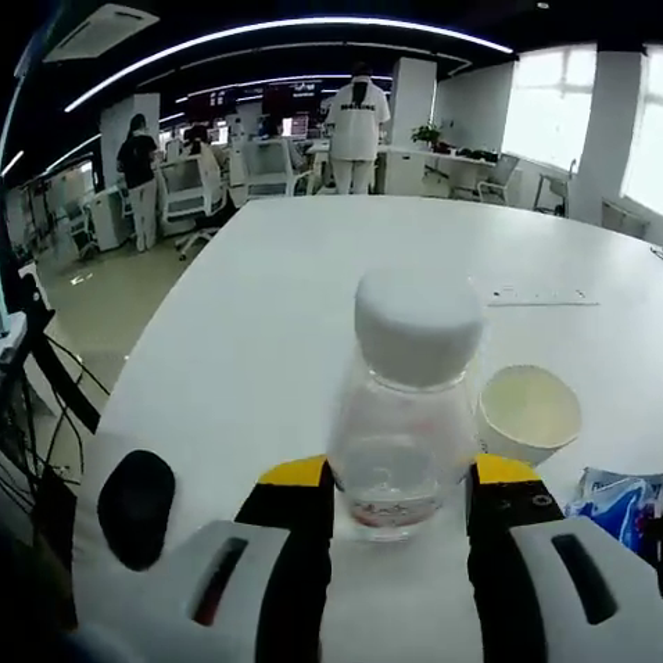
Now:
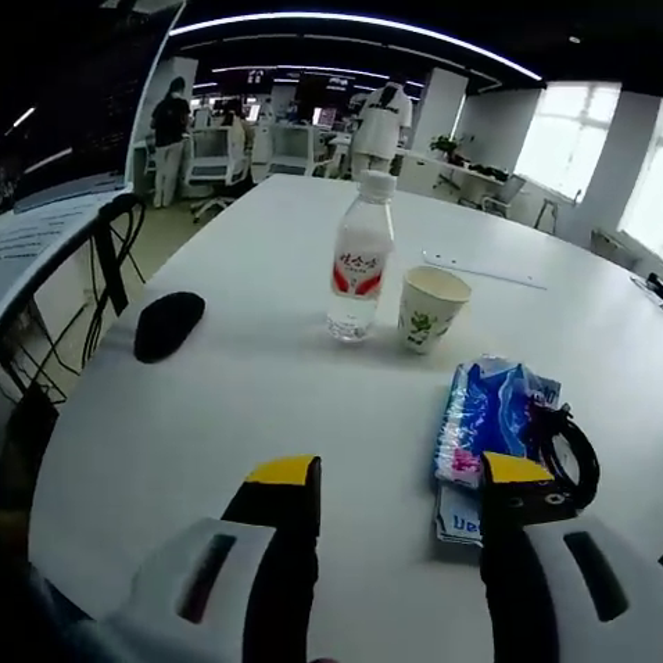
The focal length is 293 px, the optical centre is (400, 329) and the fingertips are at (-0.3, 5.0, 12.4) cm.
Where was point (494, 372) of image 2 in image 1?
[610, 503]
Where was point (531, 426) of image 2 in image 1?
[643, 542]
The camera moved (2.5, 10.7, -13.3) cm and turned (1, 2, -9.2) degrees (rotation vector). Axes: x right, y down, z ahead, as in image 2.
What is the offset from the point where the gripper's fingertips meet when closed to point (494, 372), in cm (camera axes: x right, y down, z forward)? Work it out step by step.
In image 1: (610, 503)
Lens distortion: too large to triangulate
Depth by eye ≈ 27.8 cm
Right of the camera ≈ 9.3 cm
Down from the camera ≈ 4.3 cm
From the fingertips = (right, down, depth) − fingertips = (9.3, 4.3, 27.8) − (-0.3, 5.0, 12.4) = (9.6, -0.7, 15.4) cm
Would closing now pinch that exact spot? no
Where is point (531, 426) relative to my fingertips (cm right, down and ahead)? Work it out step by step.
In image 1: (643, 542)
Lens distortion: too large to triangulate
Depth by eye ≈ 25.3 cm
Right of the camera ≈ 12.7 cm
Down from the camera ≈ 9.5 cm
From the fingertips = (right, down, depth) − fingertips = (12.7, 9.5, 25.3) − (-0.3, 5.0, 12.4) = (13.0, 4.5, 12.9) cm
Would closing now pinch that exact spot? no
